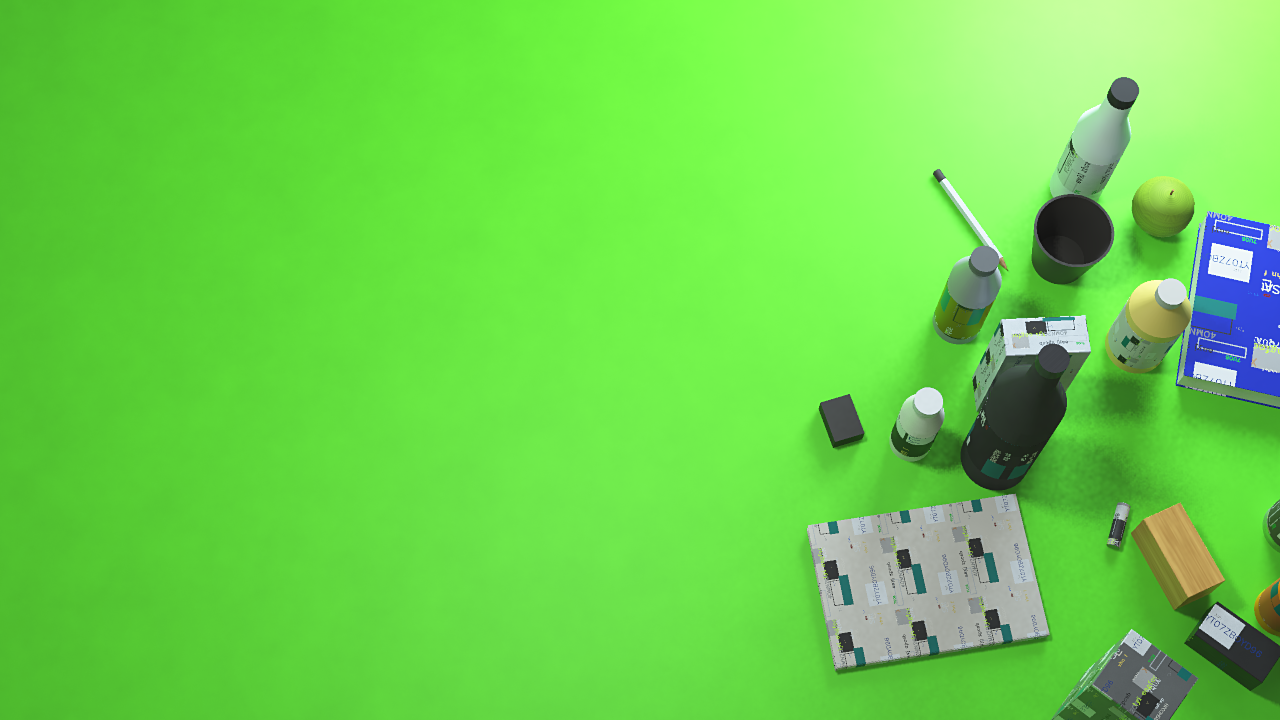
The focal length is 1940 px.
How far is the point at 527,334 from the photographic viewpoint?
2178 mm

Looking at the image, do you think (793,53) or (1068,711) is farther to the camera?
(793,53)

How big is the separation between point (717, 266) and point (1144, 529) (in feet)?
1.810

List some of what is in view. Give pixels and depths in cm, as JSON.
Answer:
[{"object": "block", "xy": [841, 420], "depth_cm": 212.5}]

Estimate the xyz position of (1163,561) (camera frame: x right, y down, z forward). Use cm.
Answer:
(55.2, 21.2, 204.9)

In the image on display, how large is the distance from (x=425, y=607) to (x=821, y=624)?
42.1 centimetres

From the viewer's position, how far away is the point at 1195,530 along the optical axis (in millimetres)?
2052

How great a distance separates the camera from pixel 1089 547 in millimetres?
2100

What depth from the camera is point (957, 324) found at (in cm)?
213.3

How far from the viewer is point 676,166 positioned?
7.406 feet

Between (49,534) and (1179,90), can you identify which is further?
(1179,90)

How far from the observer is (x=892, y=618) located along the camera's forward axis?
6.742 ft

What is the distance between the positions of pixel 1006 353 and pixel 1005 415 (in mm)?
81

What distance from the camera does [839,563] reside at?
6.810ft

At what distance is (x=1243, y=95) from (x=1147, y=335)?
15.93 inches

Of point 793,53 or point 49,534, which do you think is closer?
point 49,534

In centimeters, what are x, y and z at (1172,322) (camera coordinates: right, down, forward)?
(56.5, -4.0, 206.4)

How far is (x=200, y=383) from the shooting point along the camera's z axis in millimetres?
2150
